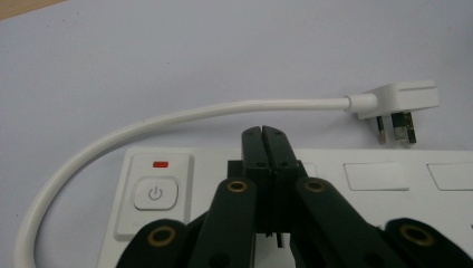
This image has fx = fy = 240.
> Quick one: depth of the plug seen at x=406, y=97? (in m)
It's about 0.134 meters away.
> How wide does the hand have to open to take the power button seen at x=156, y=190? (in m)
roughly 0.018 meters
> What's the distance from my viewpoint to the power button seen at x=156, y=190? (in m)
Approximately 0.103 meters.
